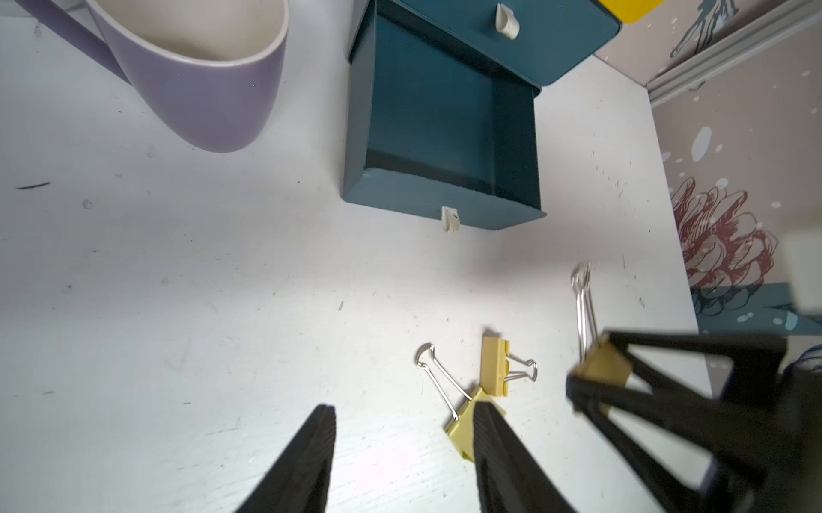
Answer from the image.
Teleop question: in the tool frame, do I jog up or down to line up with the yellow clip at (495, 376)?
Down
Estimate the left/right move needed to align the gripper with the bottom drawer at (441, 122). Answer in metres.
Right by 0.039 metres
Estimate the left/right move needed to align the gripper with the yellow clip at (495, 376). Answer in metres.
Right by 0.084 metres
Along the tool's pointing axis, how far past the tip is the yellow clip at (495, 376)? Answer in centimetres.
Approximately 13.1 centimetres
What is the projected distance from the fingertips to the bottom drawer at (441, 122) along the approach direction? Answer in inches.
Approximately 11.3 inches
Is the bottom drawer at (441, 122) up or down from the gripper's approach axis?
Up
